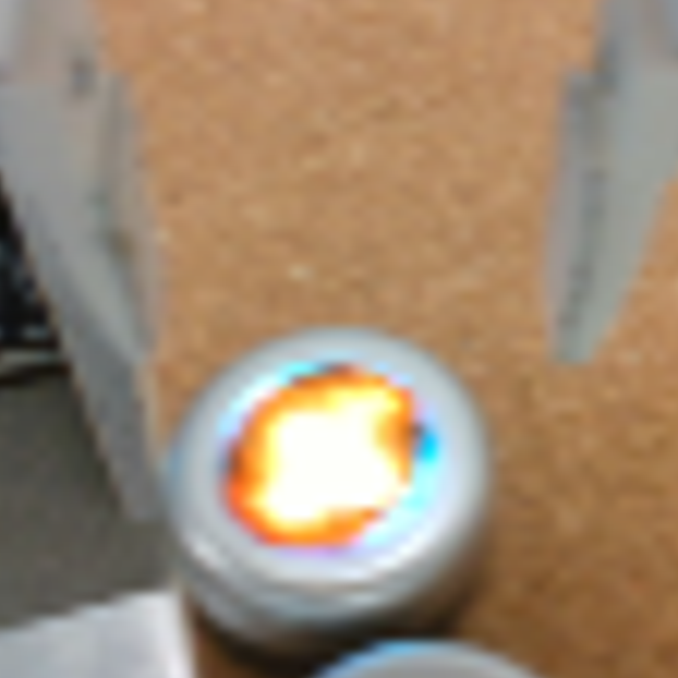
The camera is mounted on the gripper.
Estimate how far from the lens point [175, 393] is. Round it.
Approximately 0.31 m.

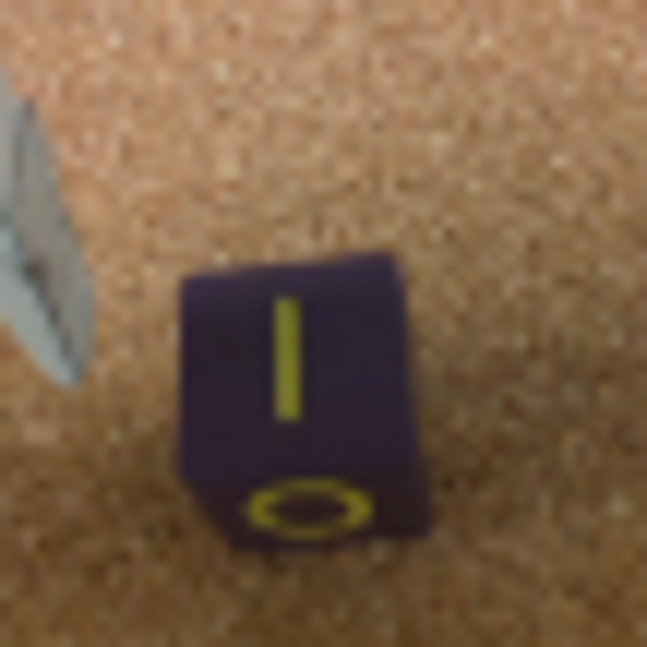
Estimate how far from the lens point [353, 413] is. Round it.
Approximately 0.18 m.

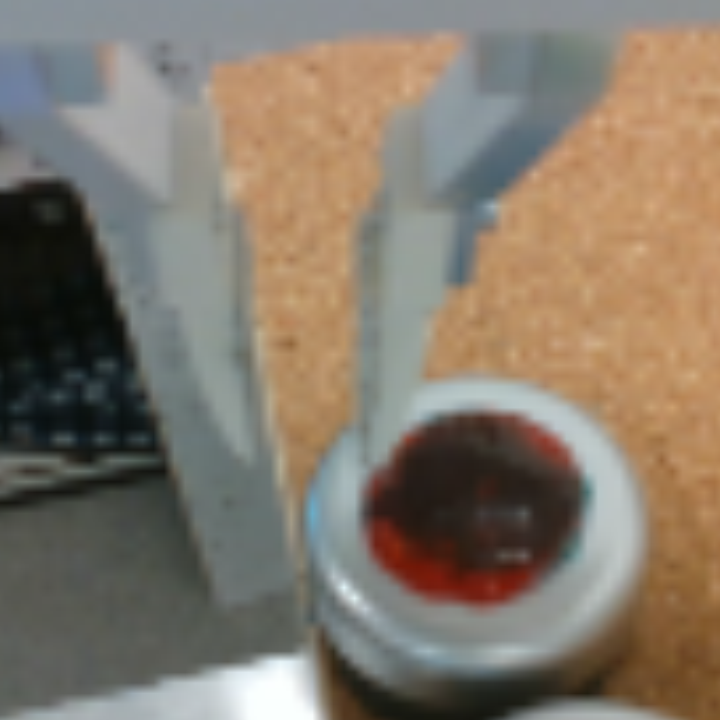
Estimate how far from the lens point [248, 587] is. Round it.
Approximately 1.31 m.

